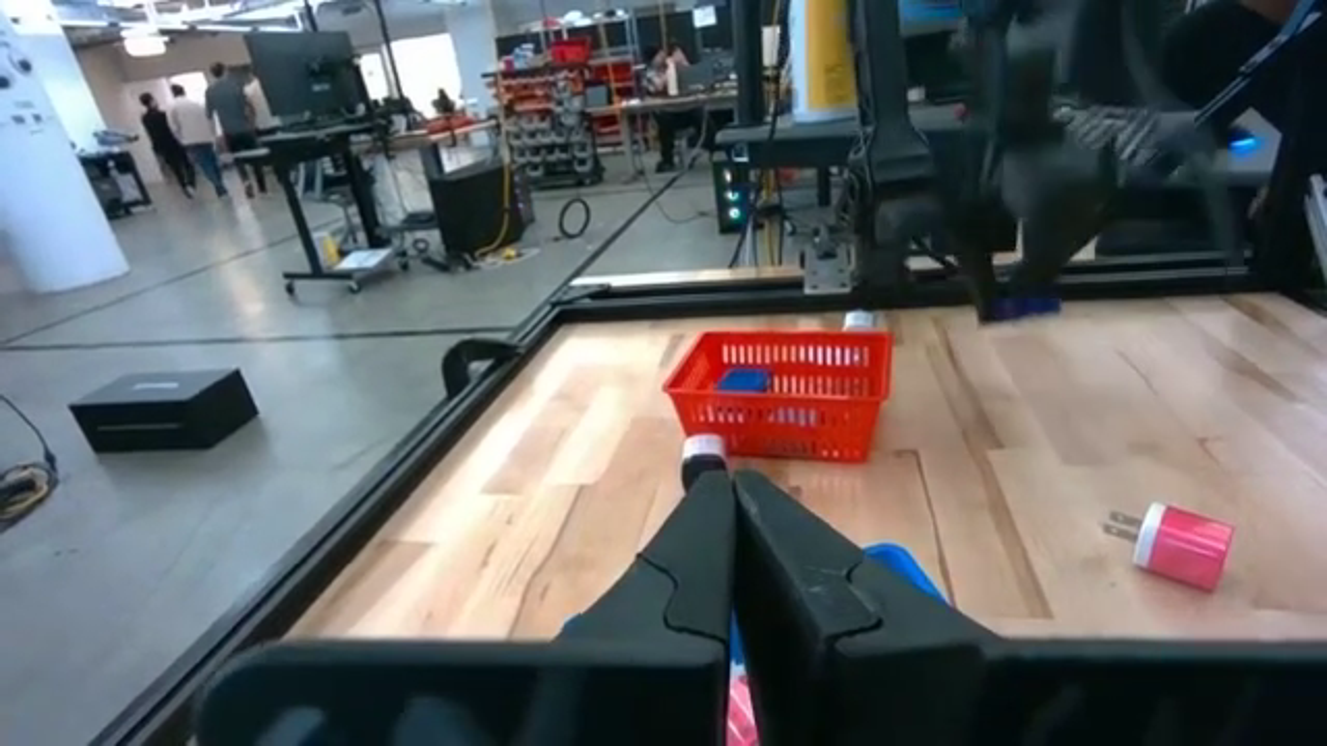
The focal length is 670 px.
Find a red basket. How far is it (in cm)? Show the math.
Position in the image: (809, 421)
Opposite edges: (670, 396), (886, 396)
Size in the image = 886 - 670 = 216 px
True size ~ 14.3 cm
Depth = focal length * true size / size in the image = 670 * 14.3 / 216 = 44.4 cm
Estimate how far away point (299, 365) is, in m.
3.046
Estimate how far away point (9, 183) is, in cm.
408.7
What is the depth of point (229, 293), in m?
4.256
